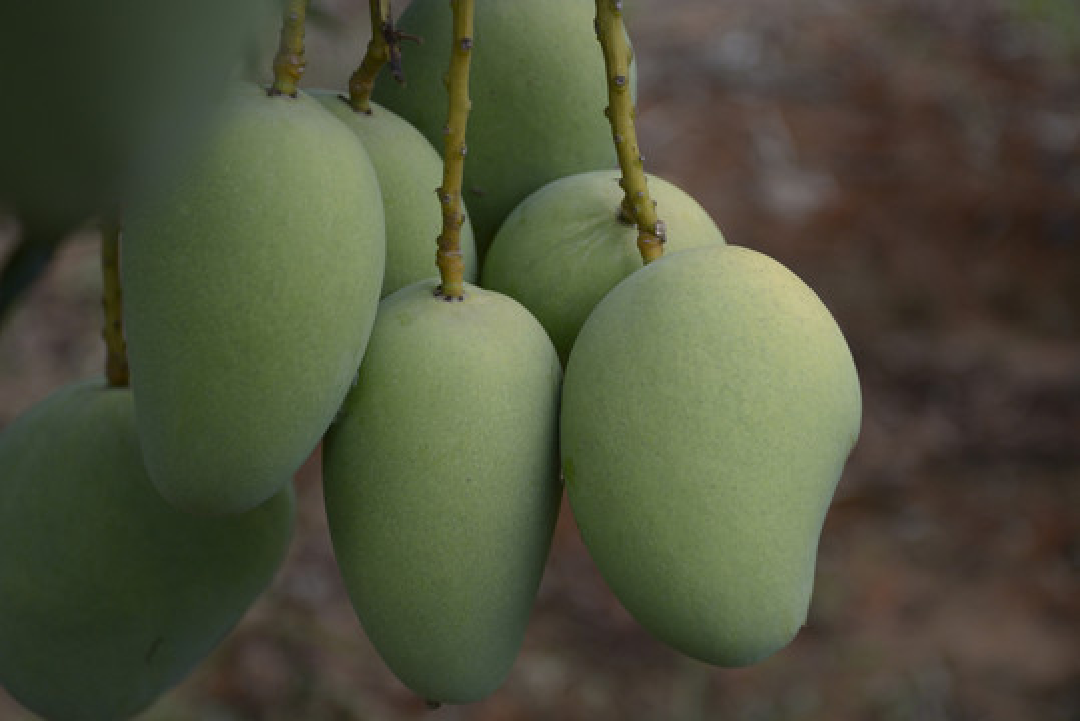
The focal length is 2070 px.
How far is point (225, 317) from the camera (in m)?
0.50
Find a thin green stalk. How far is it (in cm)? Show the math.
Location: (113, 305)
Endpoints: (111, 213), (119, 387)
Size in the image = √((119 - 111)² + (387 - 213)²) = 174 px
Physical size ≈ 5.4 cm
Distance = focal length · physical size / size in the image = 2070 · 5.4 / 174 = 64.2 cm
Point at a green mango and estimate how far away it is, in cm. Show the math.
Location: (251, 301)
Endpoints: (203, 509), (299, 97)
Size in the image = √((299 - 203)² + (509 - 97)²) = 423 px
Physical size ≈ 10.4 cm
Distance = focal length · physical size / size in the image = 2070 · 10.4 / 423 = 50.9 cm
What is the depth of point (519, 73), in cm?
62.6
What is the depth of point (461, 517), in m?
0.54
